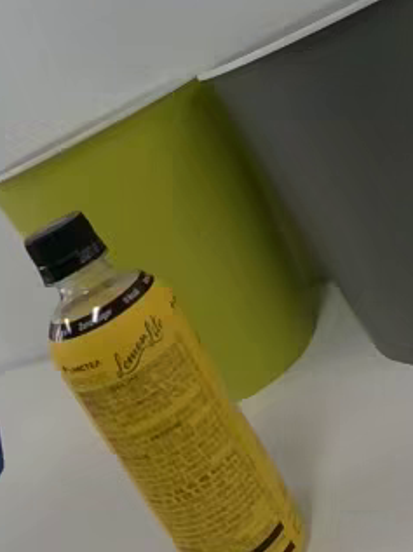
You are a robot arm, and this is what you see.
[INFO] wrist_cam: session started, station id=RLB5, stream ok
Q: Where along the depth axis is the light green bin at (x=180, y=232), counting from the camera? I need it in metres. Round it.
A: Around 0.47 m.
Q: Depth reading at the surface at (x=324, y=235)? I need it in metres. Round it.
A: Around 0.42 m.
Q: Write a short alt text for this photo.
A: Yellow-labelled drink bottle beside green and grey bins
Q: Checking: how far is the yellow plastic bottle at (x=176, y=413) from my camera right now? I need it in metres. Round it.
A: Around 0.31 m.
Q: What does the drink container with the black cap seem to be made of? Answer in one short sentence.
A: It seems to be made of clear plastic with a printed label around it.
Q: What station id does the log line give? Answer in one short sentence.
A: The station id in the log line is RLB5.
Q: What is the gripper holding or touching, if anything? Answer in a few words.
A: Nothing that can be seen
